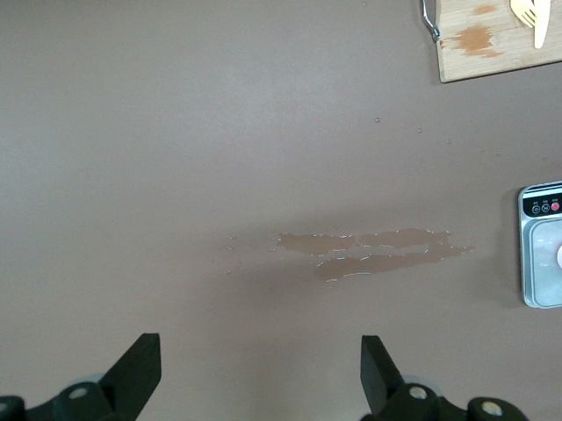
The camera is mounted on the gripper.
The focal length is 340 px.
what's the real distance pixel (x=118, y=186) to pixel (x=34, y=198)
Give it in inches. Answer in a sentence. The vector from pixel (x=118, y=186) to pixel (x=34, y=198) has a length of 5.6 inches.
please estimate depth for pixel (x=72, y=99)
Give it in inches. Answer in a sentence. Measured from the camera, pixel (x=72, y=99) is 20.5 inches away.
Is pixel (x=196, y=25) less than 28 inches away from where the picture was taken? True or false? True.
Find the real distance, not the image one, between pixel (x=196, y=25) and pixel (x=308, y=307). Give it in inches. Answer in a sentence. The segment joining pixel (x=196, y=25) and pixel (x=308, y=307) has a length of 18.8 inches.
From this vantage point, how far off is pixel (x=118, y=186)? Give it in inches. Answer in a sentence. Relative to the camera, pixel (x=118, y=186) sits at a depth of 21.5 inches.
